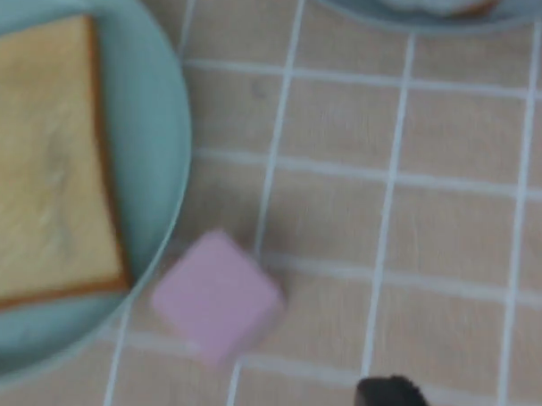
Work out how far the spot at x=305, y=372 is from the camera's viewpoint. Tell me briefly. That's 12.1 in.
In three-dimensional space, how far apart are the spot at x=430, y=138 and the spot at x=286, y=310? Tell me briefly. I'd say 3.5 in.
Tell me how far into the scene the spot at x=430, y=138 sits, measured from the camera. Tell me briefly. It's 13.1 in away.
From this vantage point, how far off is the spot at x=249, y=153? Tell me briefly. Approximately 13.3 in.
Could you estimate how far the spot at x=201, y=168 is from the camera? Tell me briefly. I'd say 13.3 in.
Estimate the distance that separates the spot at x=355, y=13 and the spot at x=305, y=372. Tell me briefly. 5.7 in or so.
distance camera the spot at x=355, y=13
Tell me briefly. 13.1 in or so.
